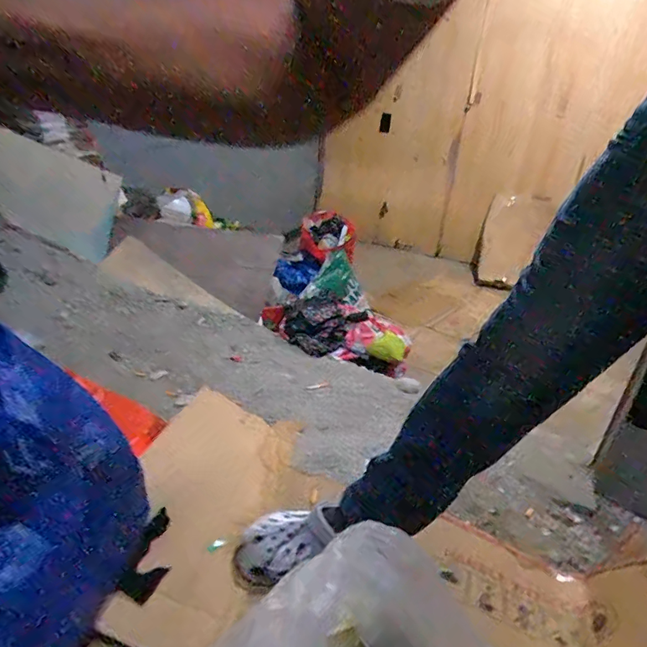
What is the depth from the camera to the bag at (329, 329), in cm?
140.6
